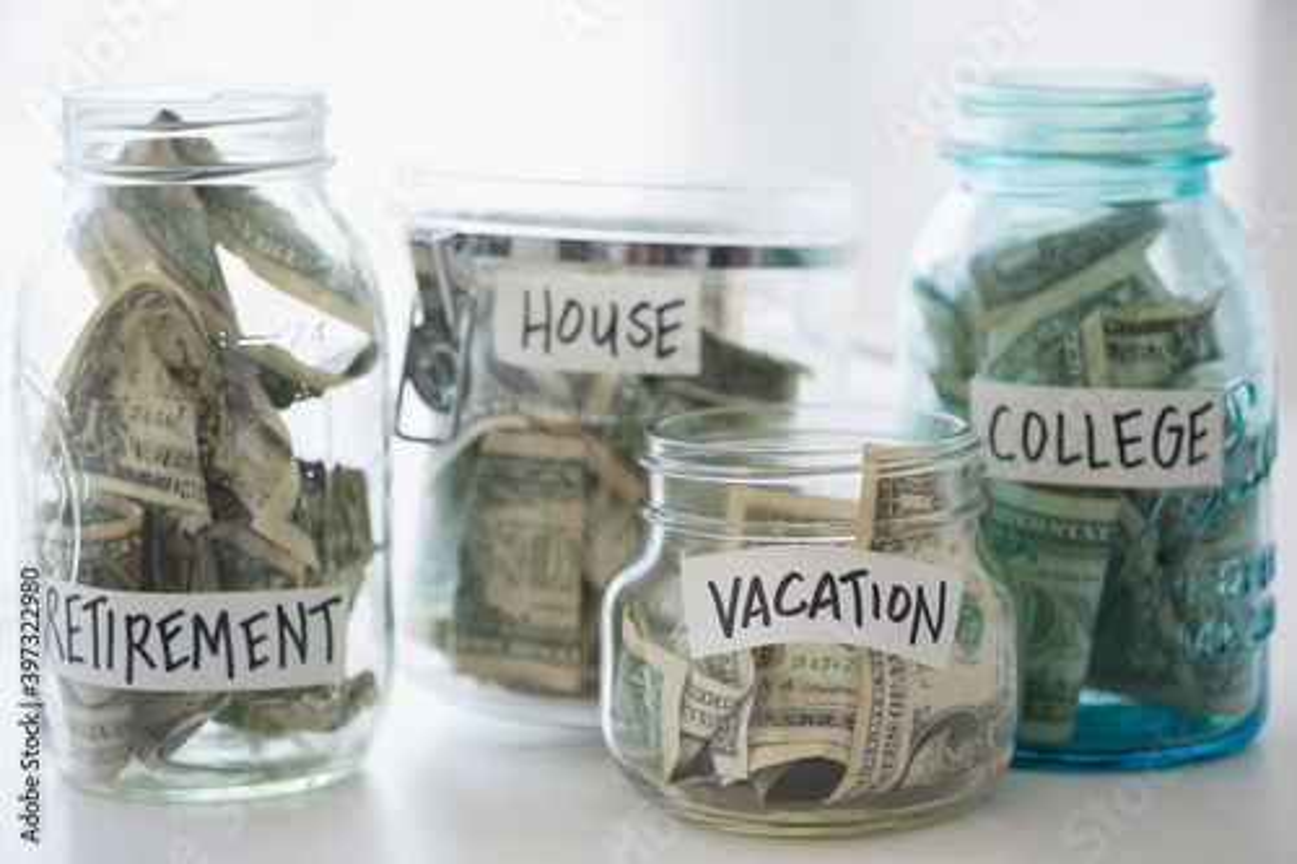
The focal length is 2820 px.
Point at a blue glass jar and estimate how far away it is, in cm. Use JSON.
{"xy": [1108, 406], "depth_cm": 70.1}
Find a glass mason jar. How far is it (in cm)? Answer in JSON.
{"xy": [203, 452], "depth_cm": 68.1}
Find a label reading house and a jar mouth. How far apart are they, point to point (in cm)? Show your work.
Label reading house: pixel (597, 323), depth ~ 72.9 cm
Jar mouth: pixel (639, 211), depth ~ 75.1 cm
Offset in the image plane ~ 3.2 cm
Depth offset = 75.1 - 72.9 = 2.2 cm
Total distance = sqrt(offset in the image plane**2 + depth offset**2) = sqrt(3.2**2 + 2.2**2) = 3.9 cm
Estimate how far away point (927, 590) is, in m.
0.668
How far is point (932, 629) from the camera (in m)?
0.665
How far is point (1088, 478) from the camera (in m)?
0.703
